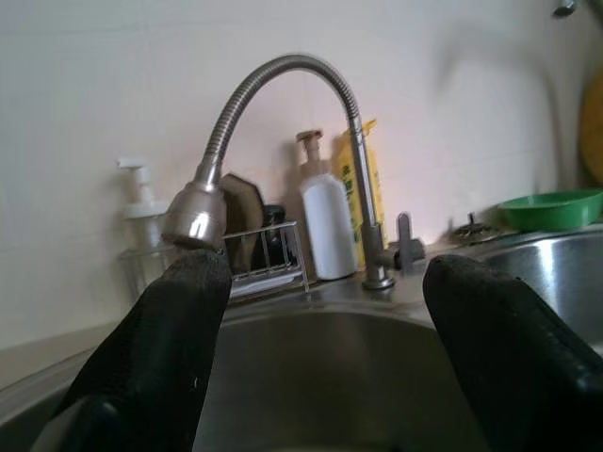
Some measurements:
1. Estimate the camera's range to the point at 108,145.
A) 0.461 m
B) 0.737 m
A
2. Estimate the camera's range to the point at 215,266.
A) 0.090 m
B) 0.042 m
A
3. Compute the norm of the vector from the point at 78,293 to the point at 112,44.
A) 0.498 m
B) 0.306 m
B
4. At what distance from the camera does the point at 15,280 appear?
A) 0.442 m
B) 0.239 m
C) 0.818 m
A
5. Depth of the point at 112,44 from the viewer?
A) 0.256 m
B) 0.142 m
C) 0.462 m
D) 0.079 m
C
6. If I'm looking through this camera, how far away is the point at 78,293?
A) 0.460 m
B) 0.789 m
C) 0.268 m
A
